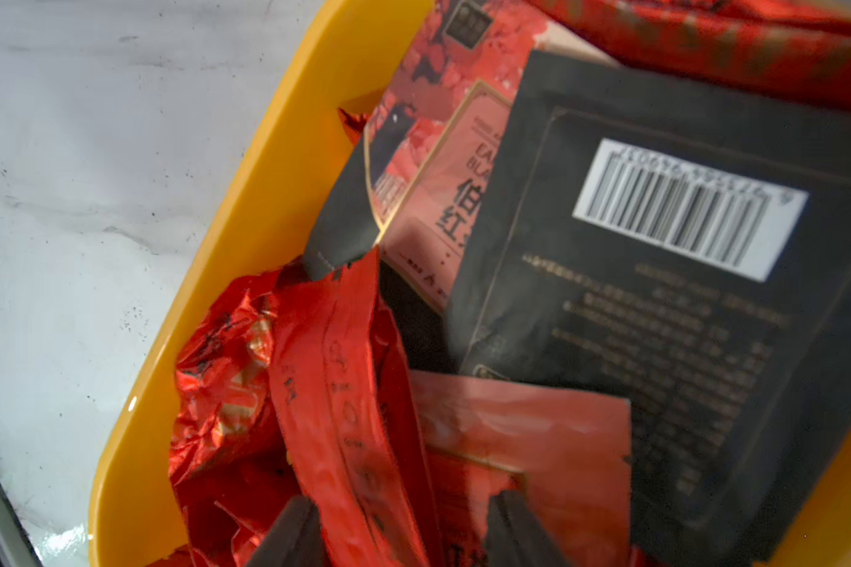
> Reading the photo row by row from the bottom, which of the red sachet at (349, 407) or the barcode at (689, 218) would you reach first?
the red sachet
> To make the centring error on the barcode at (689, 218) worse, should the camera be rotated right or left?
left
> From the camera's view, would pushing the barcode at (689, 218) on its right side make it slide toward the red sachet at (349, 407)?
yes
